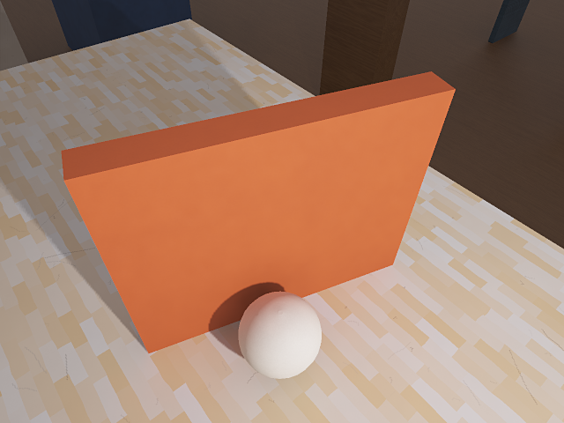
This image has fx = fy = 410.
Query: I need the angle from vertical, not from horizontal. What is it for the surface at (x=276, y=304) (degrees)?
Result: 75 deg
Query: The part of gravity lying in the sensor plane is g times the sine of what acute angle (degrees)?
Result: 44 deg
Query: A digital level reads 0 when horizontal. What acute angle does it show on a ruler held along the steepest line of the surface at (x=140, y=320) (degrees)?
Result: 90 deg
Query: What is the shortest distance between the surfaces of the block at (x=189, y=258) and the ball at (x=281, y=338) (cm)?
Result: 0.7 cm
